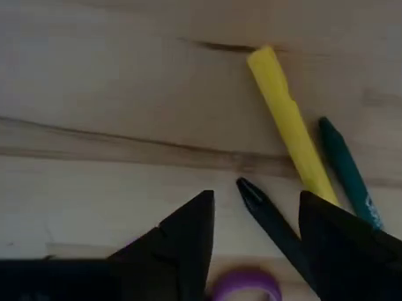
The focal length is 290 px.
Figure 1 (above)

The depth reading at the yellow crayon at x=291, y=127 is 10 cm.
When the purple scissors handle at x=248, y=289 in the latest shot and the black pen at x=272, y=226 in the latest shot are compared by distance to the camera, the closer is the black pen.
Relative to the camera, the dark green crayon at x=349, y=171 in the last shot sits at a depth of 10 cm.
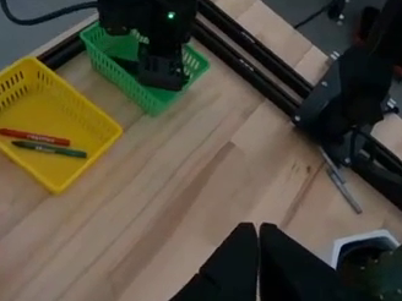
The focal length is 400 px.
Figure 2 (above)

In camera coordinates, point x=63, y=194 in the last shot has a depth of 50 cm.
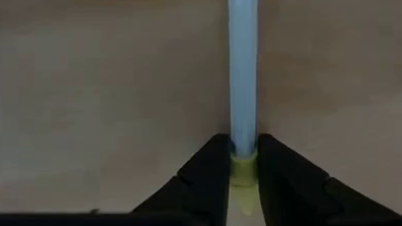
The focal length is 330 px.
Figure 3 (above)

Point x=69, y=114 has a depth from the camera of 10 cm.
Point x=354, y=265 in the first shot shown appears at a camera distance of 6 cm.
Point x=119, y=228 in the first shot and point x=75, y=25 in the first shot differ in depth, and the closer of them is point x=75, y=25 in the first shot.
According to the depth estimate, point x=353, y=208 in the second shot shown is 62 cm from the camera.
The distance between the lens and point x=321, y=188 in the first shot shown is 10 cm.
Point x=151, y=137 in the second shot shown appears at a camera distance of 57 cm.
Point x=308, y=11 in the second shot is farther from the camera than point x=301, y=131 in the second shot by 151 cm.
